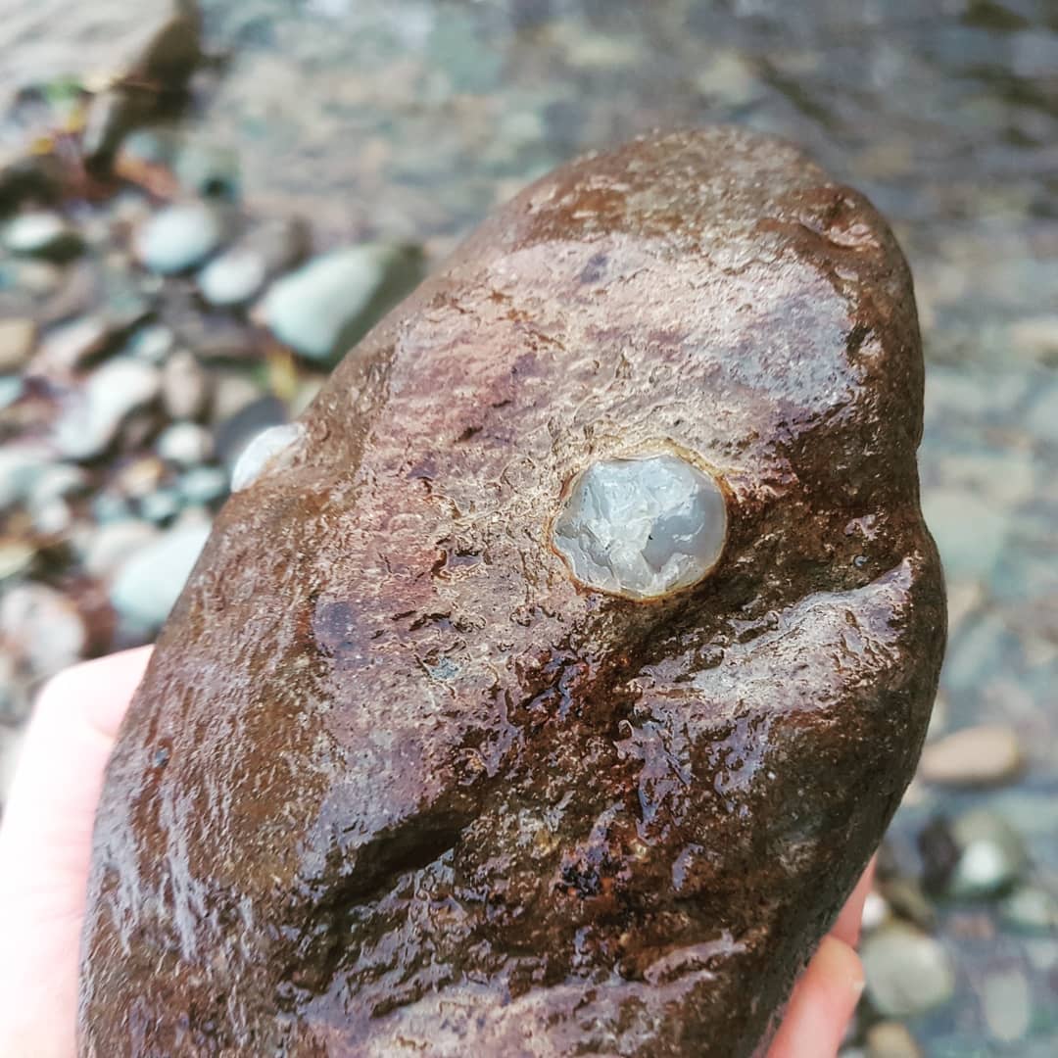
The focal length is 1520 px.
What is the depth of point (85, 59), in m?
1.04
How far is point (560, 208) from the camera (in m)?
0.52
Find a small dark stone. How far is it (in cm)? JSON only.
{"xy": [937, 853], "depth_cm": 69.6}
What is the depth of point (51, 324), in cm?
88.6
